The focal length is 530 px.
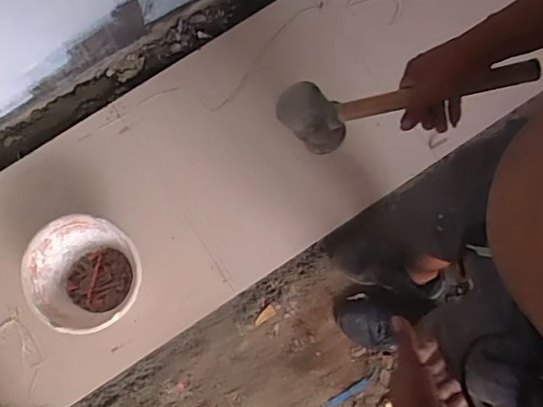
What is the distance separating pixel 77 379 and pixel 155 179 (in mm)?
504

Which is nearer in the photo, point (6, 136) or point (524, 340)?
point (524, 340)

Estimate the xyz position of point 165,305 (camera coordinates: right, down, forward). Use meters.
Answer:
(-0.251, 0.240, 1.236)

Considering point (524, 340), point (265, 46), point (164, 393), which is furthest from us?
point (265, 46)

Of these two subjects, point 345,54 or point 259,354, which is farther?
point 345,54

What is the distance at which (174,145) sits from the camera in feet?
4.346

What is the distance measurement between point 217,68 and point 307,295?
0.619 meters

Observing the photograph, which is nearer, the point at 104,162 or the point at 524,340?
the point at 524,340

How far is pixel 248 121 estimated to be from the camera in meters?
1.353

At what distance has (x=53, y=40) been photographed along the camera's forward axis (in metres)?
1.206

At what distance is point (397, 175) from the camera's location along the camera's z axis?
1319 millimetres

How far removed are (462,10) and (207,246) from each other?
90.9 cm

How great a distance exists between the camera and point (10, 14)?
1.069 metres

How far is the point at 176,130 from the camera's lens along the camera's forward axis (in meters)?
1.335

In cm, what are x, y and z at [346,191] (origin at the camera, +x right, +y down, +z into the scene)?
(18.3, -2.9, 131.1)

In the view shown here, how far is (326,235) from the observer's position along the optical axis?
1286 millimetres

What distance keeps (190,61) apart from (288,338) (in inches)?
29.37

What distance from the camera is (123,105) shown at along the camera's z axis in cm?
134.7

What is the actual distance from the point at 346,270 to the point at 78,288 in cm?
63.1

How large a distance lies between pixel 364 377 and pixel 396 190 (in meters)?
0.450

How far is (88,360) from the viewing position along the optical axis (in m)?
1.197

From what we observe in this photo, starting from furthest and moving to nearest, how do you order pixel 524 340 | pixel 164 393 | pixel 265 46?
pixel 265 46
pixel 164 393
pixel 524 340

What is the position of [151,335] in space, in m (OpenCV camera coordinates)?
(-0.281, 0.309, 1.222)
